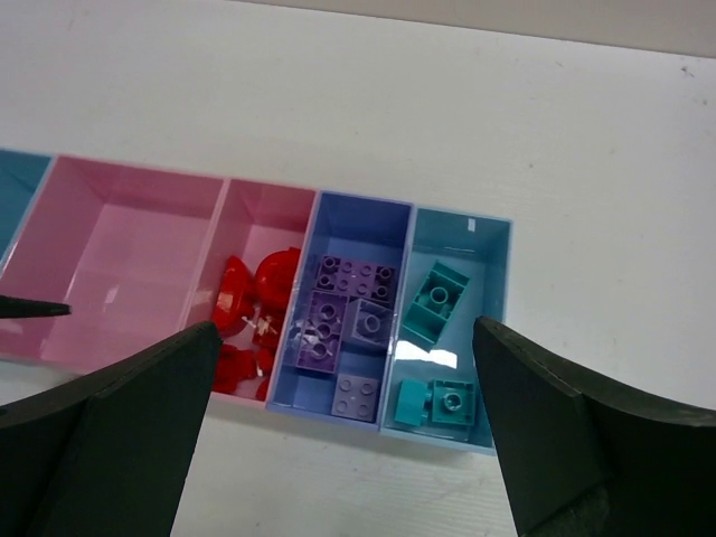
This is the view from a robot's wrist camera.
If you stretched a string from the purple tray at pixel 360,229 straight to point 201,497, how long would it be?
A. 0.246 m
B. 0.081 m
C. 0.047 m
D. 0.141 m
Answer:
A. 0.246 m
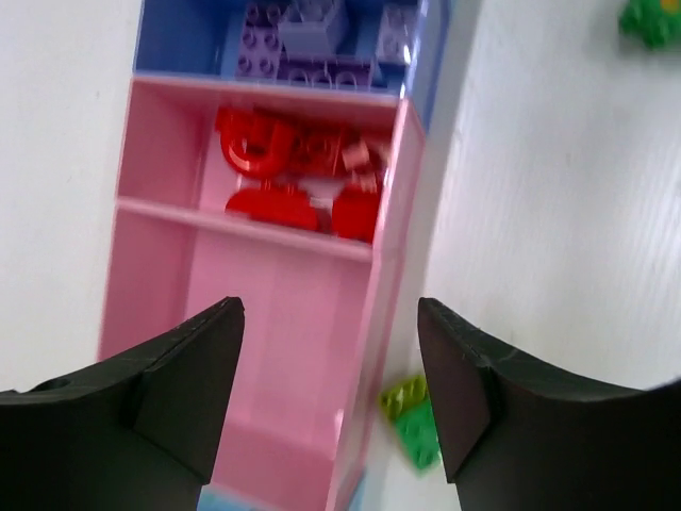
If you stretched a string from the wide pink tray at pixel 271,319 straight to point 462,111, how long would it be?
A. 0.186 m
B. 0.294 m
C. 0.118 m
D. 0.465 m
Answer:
A. 0.186 m
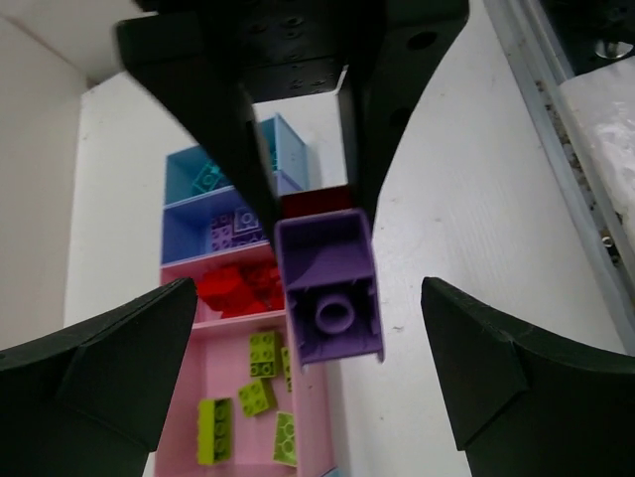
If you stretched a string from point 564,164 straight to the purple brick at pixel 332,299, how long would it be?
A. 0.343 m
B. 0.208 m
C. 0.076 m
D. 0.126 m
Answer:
A. 0.343 m
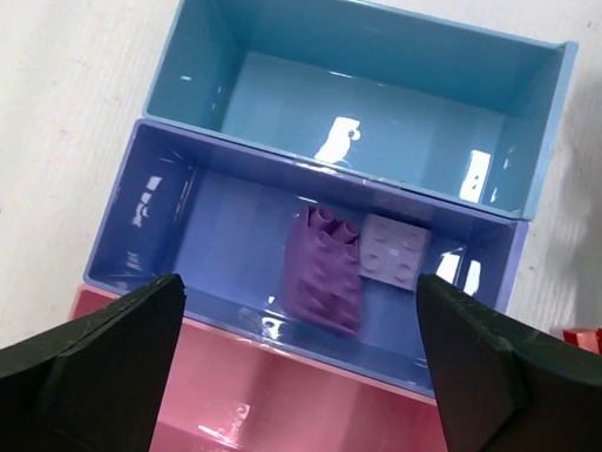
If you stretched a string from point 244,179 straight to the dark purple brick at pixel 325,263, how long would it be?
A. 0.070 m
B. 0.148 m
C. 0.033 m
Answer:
A. 0.070 m
